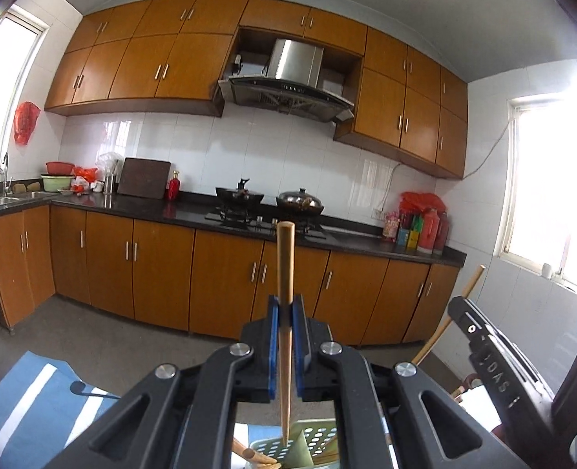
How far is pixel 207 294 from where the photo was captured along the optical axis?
52.05 inches

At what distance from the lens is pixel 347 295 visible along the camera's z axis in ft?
4.79

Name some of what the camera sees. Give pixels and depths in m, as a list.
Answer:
- pale green perforated holder [317,435]: 0.226 m
- wooden chopstick [285,270]: 0.103 m

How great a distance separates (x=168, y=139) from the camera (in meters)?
1.63

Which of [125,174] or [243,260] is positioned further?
[125,174]

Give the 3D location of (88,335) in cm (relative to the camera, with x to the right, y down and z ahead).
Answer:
(-125.0, 61.4, 101.2)

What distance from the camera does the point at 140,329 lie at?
128.7 centimetres

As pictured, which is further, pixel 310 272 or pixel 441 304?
pixel 441 304

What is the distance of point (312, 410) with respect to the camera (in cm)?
98.5

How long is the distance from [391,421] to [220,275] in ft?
4.37

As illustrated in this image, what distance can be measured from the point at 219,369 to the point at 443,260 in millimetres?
1920

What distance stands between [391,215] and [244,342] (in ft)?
6.80

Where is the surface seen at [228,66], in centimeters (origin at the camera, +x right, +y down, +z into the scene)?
(-40.7, -116.3, 133.0)

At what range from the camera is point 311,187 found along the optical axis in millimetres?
1870

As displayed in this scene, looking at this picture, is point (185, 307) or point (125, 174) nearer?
point (185, 307)

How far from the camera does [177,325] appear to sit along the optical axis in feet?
4.39

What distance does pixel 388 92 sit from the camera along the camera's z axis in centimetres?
142.6

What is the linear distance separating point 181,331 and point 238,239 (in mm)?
782
